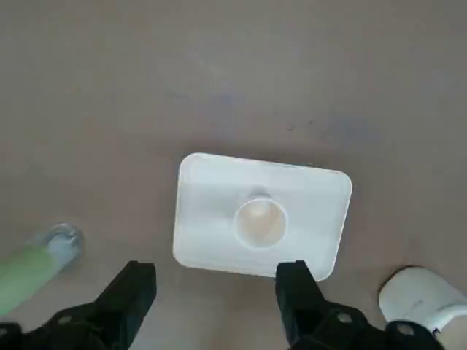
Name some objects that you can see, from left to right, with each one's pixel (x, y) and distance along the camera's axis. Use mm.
1. green bottle: [22, 273], 408 mm
2. white plastic tray: [211, 188], 506 mm
3. white cup: [261, 222], 518 mm

